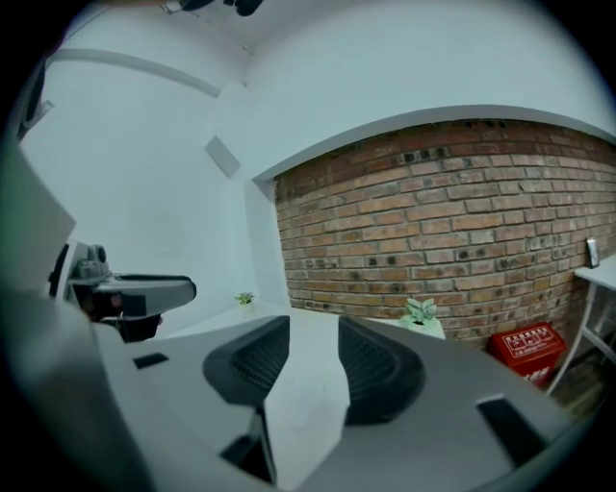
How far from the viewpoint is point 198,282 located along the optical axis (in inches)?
22.54

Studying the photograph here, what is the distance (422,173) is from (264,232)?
0.79 metres

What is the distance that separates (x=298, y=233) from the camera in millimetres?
774

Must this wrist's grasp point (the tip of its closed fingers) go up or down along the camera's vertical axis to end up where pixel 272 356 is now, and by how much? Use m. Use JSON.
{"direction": "down", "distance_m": 0.021}

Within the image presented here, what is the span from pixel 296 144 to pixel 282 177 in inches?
10.83

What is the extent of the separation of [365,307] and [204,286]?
0.77m

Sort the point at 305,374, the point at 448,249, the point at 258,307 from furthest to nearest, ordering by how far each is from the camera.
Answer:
the point at 258,307 → the point at 448,249 → the point at 305,374

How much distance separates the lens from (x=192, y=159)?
56.9cm

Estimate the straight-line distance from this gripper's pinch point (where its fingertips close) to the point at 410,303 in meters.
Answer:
0.34

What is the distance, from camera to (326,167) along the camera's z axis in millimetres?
659

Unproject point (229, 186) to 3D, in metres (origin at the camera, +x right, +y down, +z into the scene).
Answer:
(-0.500, -0.341, 0.752)

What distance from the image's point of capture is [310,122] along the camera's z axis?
1.669 feet

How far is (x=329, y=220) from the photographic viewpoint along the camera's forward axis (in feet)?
2.22

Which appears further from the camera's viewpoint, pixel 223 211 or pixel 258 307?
pixel 223 211

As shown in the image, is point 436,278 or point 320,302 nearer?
point 436,278

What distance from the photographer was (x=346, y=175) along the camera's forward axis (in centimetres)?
61.7

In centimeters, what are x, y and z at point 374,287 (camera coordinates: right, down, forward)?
(26.4, 18.9, 59.3)

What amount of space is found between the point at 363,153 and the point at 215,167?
794mm

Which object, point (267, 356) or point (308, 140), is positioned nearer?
point (267, 356)

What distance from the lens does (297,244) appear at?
0.78 metres

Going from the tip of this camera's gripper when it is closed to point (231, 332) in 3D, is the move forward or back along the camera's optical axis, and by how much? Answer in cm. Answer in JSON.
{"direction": "back", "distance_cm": 3.7}

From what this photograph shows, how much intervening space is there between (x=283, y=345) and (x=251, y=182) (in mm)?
828

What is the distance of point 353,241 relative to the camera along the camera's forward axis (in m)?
0.63

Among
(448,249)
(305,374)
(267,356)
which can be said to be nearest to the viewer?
(267,356)

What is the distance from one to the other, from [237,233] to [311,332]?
620 millimetres

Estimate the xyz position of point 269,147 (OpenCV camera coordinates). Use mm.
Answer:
(-221, -484, 627)

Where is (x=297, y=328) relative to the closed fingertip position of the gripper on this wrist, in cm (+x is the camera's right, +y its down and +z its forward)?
(-4.6, 21.6, 32.0)
